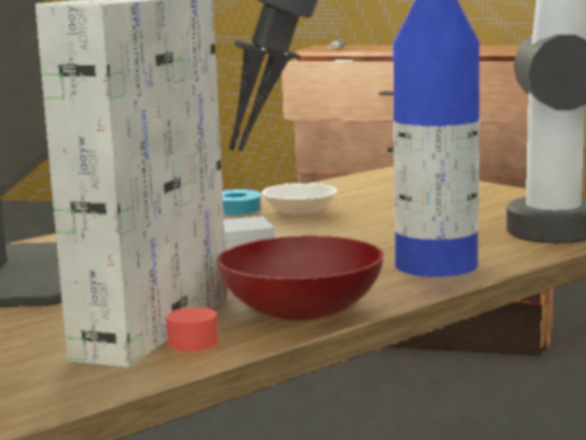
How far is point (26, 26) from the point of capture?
1.330 m

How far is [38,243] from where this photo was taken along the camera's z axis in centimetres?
132.1

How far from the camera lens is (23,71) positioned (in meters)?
1.308

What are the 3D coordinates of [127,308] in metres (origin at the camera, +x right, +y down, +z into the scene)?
(-0.133, 0.071, 0.933)

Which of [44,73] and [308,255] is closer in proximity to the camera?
[44,73]

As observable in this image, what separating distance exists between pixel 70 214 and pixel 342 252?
30.4 centimetres

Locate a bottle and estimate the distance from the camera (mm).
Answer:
(436, 133), 1134 mm

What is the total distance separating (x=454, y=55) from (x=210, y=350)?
1.253 feet

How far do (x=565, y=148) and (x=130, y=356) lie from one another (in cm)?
58.5

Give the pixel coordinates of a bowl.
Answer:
(300, 192)

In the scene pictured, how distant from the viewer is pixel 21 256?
1264 millimetres

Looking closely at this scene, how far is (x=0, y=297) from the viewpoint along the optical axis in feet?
3.658

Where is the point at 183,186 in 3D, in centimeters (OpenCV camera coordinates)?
(-9.6, -3.0, 101.8)

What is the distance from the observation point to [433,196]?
45.26 inches

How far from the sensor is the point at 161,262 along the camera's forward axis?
0.987 metres

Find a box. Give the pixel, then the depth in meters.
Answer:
(133, 166), 0.932 meters

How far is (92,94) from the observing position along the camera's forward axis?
89.5 centimetres

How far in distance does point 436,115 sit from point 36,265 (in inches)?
17.61
